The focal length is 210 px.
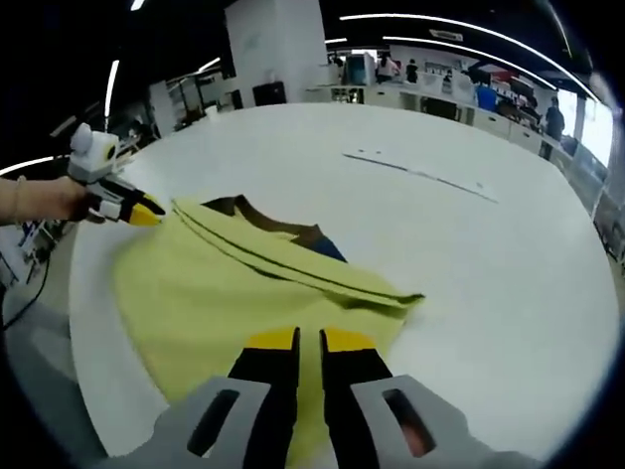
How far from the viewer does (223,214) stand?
0.26m

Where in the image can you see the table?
(493,255)

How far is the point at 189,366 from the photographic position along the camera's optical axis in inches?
4.81

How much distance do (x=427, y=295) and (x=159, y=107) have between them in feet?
21.63

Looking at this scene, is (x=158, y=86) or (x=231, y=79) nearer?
(x=231, y=79)

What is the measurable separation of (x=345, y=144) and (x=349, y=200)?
0.695 ft

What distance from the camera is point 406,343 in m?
0.13

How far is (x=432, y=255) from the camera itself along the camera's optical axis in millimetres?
184

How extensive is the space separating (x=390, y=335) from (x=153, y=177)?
68.9 cm

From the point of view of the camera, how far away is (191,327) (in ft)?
0.48

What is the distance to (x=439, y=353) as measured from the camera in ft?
0.38

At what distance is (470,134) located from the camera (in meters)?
0.48

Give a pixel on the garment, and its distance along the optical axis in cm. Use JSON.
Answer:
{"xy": [215, 285], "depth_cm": 17.7}

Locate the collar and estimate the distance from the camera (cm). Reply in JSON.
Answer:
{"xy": [265, 223], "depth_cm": 23.9}

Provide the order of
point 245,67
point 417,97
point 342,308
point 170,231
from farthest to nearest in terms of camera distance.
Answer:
point 245,67 → point 417,97 → point 170,231 → point 342,308

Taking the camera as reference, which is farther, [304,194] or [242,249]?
[304,194]

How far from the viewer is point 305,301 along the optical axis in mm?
153

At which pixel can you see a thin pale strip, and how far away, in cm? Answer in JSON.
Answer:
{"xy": [423, 173], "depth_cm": 30.2}

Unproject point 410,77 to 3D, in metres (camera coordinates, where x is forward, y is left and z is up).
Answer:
(4.320, -2.853, 4.555)

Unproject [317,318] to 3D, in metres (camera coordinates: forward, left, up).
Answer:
(0.141, -0.004, -0.059)

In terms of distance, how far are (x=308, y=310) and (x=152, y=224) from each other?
24.9cm
